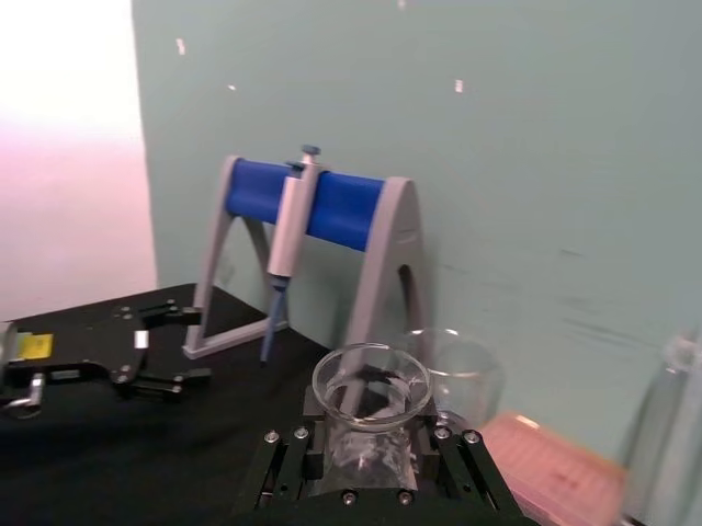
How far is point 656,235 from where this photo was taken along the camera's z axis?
32.5cm

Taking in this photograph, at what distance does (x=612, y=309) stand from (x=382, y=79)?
0.331 m

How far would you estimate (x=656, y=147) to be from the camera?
1.035 ft

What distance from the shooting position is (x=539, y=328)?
1.333 feet

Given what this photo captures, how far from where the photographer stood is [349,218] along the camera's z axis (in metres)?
0.420

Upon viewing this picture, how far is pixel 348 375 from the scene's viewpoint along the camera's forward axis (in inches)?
6.45

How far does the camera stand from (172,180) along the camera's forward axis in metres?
0.930

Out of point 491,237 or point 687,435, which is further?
point 491,237

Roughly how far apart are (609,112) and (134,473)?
0.508 metres

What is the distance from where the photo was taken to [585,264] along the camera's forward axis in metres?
0.366

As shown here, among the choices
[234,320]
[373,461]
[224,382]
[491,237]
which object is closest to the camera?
[373,461]

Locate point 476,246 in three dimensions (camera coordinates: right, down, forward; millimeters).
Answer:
(130, -17, 439)

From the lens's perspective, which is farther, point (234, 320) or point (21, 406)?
point (234, 320)

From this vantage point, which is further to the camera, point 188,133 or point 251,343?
point 188,133

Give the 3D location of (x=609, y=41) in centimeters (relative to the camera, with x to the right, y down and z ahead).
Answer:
(19.8, -16.9, 32.4)

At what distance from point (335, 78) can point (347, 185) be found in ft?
0.627

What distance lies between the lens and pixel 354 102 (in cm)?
51.9

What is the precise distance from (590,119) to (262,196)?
0.344m

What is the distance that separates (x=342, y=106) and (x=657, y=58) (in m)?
0.327

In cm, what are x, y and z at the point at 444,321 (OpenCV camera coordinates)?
(10.8, 6.6, 48.4)

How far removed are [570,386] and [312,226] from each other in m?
0.292

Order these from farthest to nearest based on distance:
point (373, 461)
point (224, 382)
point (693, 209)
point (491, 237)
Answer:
point (224, 382)
point (491, 237)
point (693, 209)
point (373, 461)

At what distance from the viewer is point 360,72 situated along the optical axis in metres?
0.505
